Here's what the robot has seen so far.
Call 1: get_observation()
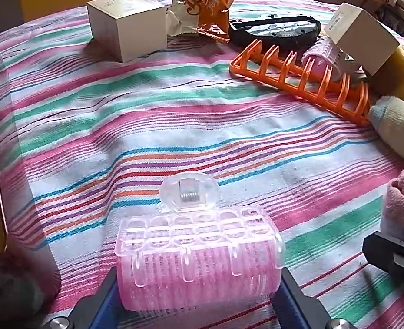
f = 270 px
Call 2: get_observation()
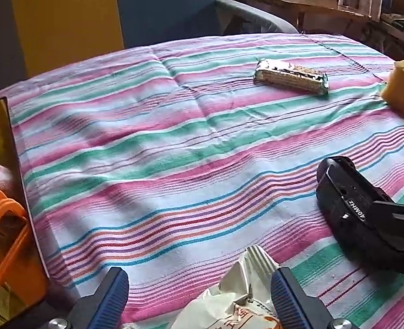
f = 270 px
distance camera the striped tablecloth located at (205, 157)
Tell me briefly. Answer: Maybe 23.4 centimetres.
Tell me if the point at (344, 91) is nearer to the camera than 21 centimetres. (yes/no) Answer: No
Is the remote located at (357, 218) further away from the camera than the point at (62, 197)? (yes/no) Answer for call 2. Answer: No
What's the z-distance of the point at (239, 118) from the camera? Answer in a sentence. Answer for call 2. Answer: It's about 28.3 centimetres away.
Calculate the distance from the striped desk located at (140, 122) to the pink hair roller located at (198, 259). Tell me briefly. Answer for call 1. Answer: Just about 11.0 centimetres.
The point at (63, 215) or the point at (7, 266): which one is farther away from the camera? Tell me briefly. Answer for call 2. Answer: The point at (63, 215), by depth.
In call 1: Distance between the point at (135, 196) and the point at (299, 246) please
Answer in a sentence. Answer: That's roughly 9.1 centimetres.
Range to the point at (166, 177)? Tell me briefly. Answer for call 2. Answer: Depth: 21.6 centimetres.
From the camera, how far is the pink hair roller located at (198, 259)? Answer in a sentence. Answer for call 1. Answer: Its depth is about 9.0 centimetres.
